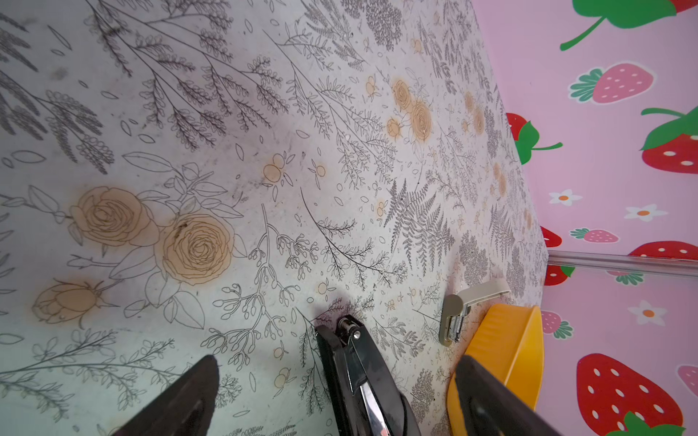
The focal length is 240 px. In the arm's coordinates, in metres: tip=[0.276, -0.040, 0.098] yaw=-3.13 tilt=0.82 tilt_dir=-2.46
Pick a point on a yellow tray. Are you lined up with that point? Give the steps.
Yellow tray: pixel (505, 346)
Where the gripper would land, going straight down: (248, 310)
Gap right in the picture ≈ 0.352 m
Gap up in the picture ≈ -0.105 m
Picture right, in the arm's axes = (cos(yaw), sin(yaw)) = (cos(-3.13), sin(-3.13)) = (-1.000, -0.012)
Picture up, in the arm's axes = (-sin(yaw), cos(yaw)) = (0.012, -1.000)
Move = gap right * picture right + gap up * picture up = 0.352 * (-1.000, -0.012) + (-0.105) * (0.012, -1.000) = (-0.353, 0.101) m
Goal = tip + move = (0.276, -0.040) + (-0.353, 0.101) = (-0.077, 0.061) m
Distance to move = sqrt((-0.353)^2 + 0.101^2) = 0.367 m
Lined up (within 0.02 m)? 0.367 >= 0.02, so no
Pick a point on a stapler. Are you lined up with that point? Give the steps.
Stapler: pixel (372, 407)
Where the gripper would land, going straight down: (248, 310)
Gap right in the picture ≈ 0.080 m
Gap up in the picture ≈ -0.076 m
Picture right, in the arm's axes = (cos(yaw), sin(yaw)) = (cos(-3.13), sin(-3.13)) = (-1.000, -0.012)
Picture up, in the arm's axes = (-sin(yaw), cos(yaw)) = (0.012, -1.000)
Move = gap right * picture right + gap up * picture up = 0.080 * (-1.000, -0.012) + (-0.076) * (0.012, -1.000) = (-0.081, 0.075) m
Goal = tip + move = (0.276, -0.040) + (-0.081, 0.075) = (0.195, 0.035) m
Distance to move = sqrt((-0.081)^2 + 0.075^2) = 0.110 m
Lined up (within 0.02 m)? 0.110 >= 0.02, so no
